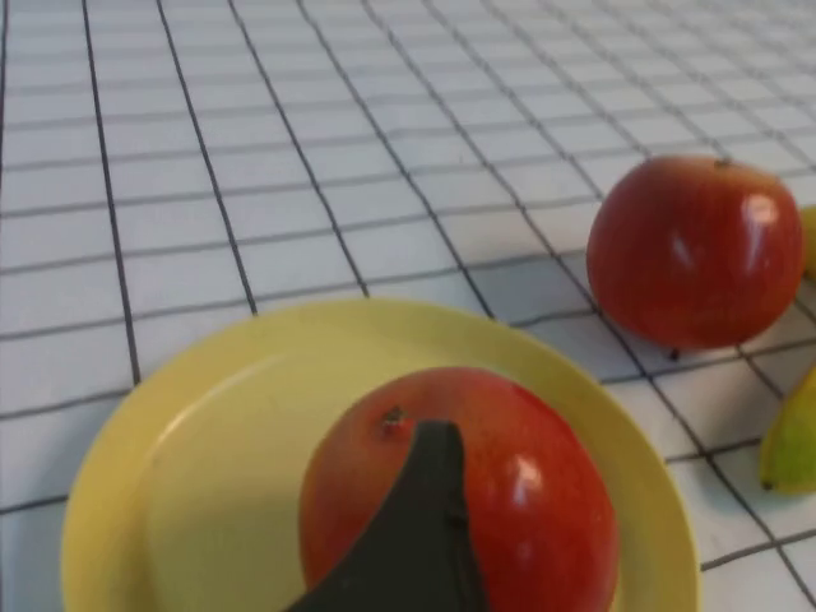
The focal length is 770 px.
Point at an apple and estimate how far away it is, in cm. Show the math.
Pixel: (695, 251)
Edge pixels: (694, 157), (694, 348)
Size in pixels = 348 - 157 = 191 px
Actual size ≈ 7.0 cm
Depth = focal length * actual size / size in pixels = 770 * 7.0 / 191 = 28.2 cm
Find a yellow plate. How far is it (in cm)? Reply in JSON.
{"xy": [180, 523], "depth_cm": 24.5}
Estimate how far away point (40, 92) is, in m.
0.45
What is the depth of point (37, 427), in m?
0.27
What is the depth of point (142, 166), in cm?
39.8
